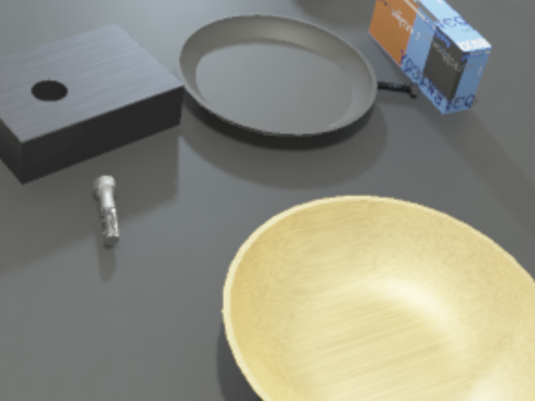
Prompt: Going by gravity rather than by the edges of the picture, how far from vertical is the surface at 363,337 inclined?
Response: Approx. 90 degrees

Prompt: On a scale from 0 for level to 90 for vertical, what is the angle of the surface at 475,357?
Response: Approx. 29 degrees

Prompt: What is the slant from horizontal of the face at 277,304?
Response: Approx. 36 degrees

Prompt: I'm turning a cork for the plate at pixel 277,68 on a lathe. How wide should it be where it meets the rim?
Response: Approx. 0.129 metres

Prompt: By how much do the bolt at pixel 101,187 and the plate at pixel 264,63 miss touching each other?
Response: Approx. 0.081 metres

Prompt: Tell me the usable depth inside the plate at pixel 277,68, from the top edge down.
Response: Approx. 0.012 metres

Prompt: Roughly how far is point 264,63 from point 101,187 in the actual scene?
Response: Approx. 0.172 metres

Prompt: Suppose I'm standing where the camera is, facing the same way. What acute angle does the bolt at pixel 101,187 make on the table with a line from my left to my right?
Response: Approx. 77 degrees

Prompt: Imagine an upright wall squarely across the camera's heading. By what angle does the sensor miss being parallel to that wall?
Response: Approx. 43 degrees

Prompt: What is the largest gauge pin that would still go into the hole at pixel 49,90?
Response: Approx. 0.021 metres

